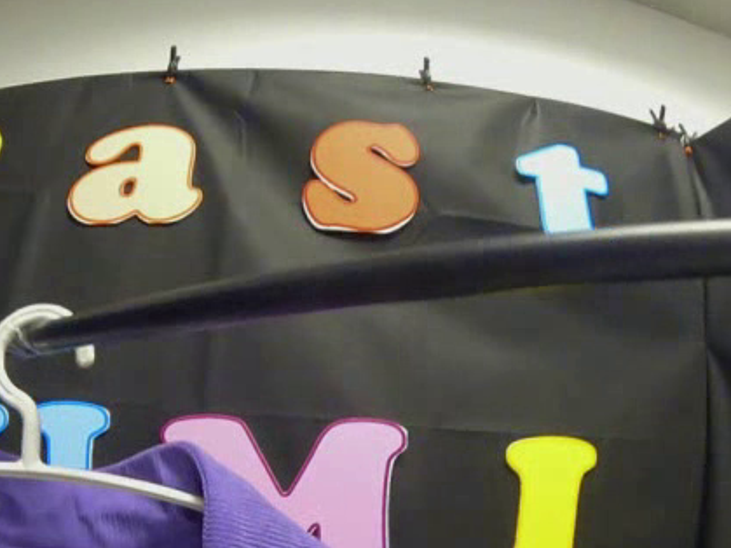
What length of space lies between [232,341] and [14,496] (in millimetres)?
553

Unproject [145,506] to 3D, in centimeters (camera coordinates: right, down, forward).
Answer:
(-12.2, 14.2, 26.5)

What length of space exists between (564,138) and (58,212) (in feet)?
3.146

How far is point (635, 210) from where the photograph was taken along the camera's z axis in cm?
103.5

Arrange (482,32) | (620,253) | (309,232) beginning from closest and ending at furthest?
(620,253)
(309,232)
(482,32)

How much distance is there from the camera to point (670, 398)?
88.1cm

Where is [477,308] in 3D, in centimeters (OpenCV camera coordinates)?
(17.9, 5.8, 88.7)

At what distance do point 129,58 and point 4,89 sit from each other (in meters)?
0.298

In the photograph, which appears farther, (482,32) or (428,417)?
(482,32)

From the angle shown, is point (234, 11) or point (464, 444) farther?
point (234, 11)

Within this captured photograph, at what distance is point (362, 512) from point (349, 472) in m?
0.069

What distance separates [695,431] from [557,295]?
0.389 metres

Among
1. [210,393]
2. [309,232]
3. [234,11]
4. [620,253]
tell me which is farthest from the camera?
[234,11]

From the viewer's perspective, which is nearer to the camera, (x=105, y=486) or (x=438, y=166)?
(x=105, y=486)

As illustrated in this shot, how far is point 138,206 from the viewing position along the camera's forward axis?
867 mm

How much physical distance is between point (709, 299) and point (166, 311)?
3.640 feet

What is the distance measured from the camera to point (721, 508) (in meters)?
0.771

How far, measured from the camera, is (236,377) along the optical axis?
780mm

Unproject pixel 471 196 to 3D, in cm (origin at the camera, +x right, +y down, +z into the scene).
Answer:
(18.6, -15.9, 96.8)

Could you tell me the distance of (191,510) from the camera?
264 mm

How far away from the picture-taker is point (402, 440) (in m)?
0.775

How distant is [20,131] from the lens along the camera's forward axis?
2.945 feet

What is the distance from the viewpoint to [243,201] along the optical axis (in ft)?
2.944
